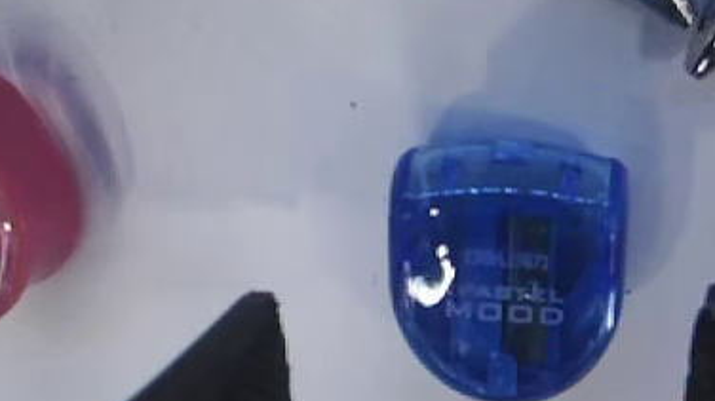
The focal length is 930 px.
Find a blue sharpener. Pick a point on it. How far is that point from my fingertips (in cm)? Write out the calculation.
Where the fingertips would meet: pixel (481, 314), depth ≈ 12.1 cm
Blue sharpener: pixel (508, 268), depth ≈ 13.9 cm
Forward = object depth - fingertip depth = 13.9 - 12.1 = 1.8 cm
Right of the fingertips ≈ 0.4 cm
Down from the fingertips ≈ -0.3 cm
Distance = √(forward² + right² + down²) = √(1.8² + 0.4² + (-0.3)²) = 1.9 cm
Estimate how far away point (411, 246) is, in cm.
14.2
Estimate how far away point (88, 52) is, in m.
0.157
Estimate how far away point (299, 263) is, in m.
0.166
